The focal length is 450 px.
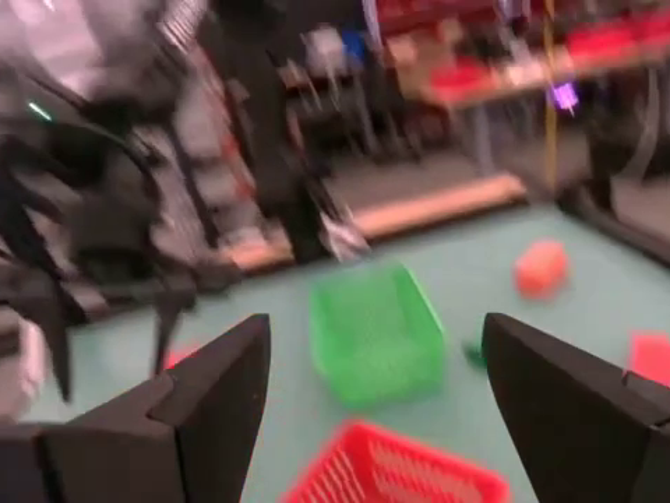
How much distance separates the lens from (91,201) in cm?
28.5

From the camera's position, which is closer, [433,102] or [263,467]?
[263,467]

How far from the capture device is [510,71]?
7.979 ft

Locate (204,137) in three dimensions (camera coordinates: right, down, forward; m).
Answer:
(-0.754, -0.656, 2.589)

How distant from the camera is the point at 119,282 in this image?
327mm

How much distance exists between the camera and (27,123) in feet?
0.934

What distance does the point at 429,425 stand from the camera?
0.361 meters

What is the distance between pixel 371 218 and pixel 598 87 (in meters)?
3.819

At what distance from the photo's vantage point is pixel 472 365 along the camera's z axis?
16.12 inches

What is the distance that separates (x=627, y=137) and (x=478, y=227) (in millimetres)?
2694

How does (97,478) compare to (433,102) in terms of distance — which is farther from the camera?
(433,102)

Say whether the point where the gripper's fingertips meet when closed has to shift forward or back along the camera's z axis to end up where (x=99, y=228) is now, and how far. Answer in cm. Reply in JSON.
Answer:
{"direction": "forward", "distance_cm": 17.8}

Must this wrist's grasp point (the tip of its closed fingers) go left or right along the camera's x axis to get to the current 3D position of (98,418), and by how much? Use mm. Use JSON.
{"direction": "left", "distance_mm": 41}

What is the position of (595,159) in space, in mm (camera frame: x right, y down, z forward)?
(1696, -596, 2920)

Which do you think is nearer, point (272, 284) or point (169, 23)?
point (169, 23)

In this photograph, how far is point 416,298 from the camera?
0.453 m

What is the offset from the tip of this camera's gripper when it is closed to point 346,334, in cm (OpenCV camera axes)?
(0.3, 7.3, 39.0)

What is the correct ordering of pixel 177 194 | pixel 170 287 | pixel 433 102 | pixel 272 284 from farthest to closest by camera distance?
pixel 177 194 > pixel 433 102 > pixel 272 284 > pixel 170 287

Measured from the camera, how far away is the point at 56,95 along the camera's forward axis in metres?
0.308

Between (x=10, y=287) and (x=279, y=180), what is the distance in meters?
0.343

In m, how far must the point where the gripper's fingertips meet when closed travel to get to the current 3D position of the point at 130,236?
0.240

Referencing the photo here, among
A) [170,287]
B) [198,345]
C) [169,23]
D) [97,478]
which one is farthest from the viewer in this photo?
[198,345]

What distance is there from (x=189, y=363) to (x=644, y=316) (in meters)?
0.460

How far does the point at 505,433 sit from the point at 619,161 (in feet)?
9.684

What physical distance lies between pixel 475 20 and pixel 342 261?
147.12 inches

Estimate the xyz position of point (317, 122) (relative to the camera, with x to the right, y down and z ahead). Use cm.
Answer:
(-15.4, -112.8, 393.6)

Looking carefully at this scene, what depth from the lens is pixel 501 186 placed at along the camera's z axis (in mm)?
748
